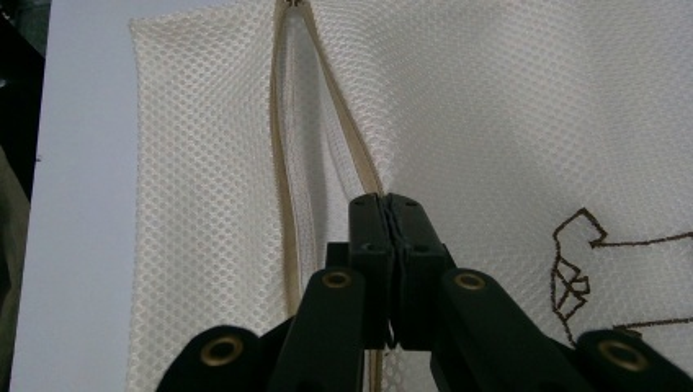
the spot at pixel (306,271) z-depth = 14.4 centimeters.
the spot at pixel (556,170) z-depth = 15.7 centimeters.
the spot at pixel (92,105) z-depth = 19.5 centimeters.
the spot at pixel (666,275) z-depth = 14.1 centimeters.
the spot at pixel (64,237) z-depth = 17.4 centimeters.
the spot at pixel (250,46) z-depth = 17.6 centimeters.
